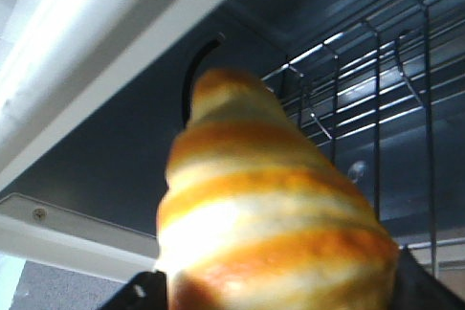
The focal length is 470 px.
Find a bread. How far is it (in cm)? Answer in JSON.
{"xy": [277, 258], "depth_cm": 10.5}
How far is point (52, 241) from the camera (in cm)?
23.9
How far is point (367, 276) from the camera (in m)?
0.110
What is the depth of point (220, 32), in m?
0.319
